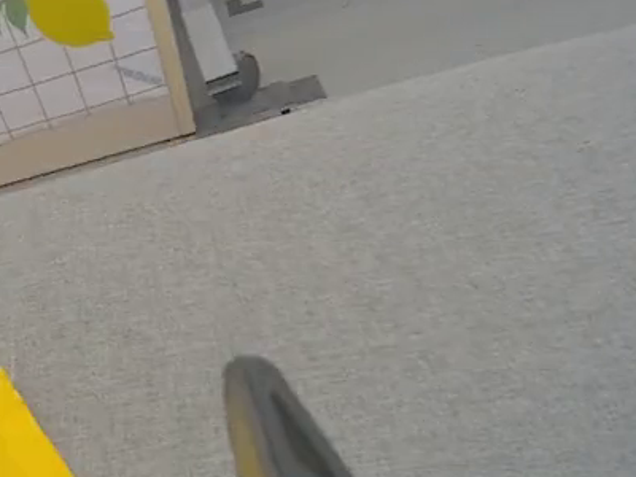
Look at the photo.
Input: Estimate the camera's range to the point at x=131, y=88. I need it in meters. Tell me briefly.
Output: Roughly 0.923 m from the viewpoint.
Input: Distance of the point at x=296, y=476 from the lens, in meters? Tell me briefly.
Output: Roughly 0.087 m from the viewpoint.
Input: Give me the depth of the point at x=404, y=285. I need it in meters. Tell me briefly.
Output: I'd say 0.323 m.
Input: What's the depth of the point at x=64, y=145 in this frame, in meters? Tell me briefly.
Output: It's roughly 0.950 m from the lens.
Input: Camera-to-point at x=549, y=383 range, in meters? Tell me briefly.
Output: Roughly 0.288 m.
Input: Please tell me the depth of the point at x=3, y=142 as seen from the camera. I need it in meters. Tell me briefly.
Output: About 0.921 m.
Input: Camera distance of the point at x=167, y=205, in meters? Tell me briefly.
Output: 0.374 m, roughly.
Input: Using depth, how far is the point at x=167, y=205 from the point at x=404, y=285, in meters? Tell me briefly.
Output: Just about 0.117 m.
